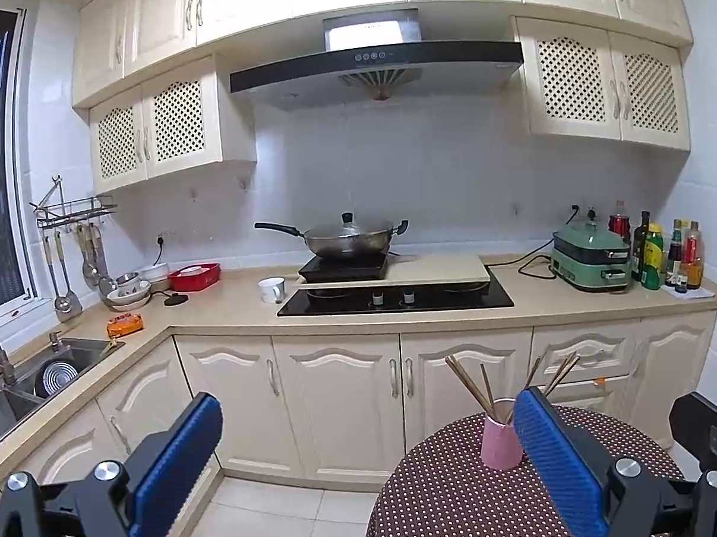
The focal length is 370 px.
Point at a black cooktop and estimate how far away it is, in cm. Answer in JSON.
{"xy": [366, 299], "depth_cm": 120.0}
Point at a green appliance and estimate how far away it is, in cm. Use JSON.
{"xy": [591, 256], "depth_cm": 103.6}
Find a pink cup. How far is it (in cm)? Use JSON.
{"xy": [502, 452], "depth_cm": 54.7}
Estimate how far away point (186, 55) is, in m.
1.00
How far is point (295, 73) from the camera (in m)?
0.90
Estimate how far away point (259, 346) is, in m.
1.11
